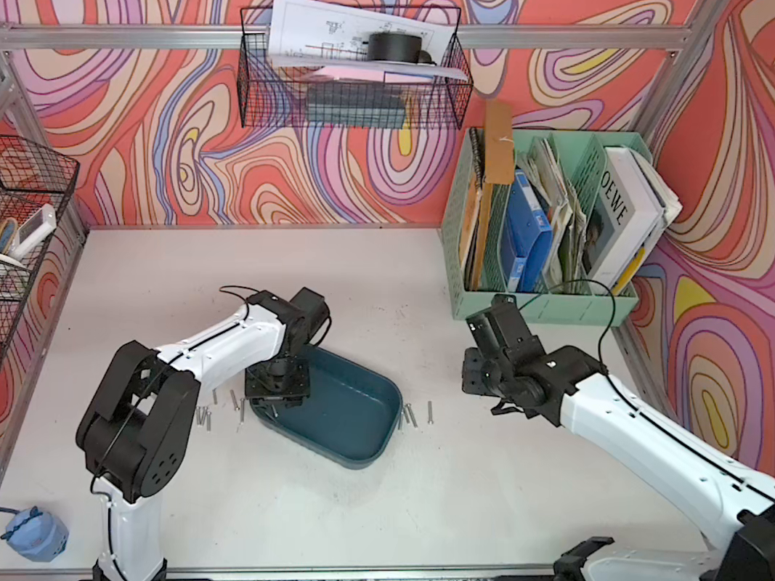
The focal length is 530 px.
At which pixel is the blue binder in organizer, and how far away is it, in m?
(528, 253), 0.955 m
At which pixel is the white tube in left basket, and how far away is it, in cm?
(33, 232), 75.5 cm
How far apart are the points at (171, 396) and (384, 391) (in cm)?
49.0
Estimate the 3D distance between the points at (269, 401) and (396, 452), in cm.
24.5
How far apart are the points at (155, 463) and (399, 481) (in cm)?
50.3
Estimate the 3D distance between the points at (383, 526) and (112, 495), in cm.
45.2
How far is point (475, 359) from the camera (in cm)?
76.7
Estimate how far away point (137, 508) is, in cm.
53.1
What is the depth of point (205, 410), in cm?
94.1
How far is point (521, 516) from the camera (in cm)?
84.3
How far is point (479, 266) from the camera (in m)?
0.957
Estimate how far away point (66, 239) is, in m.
1.227
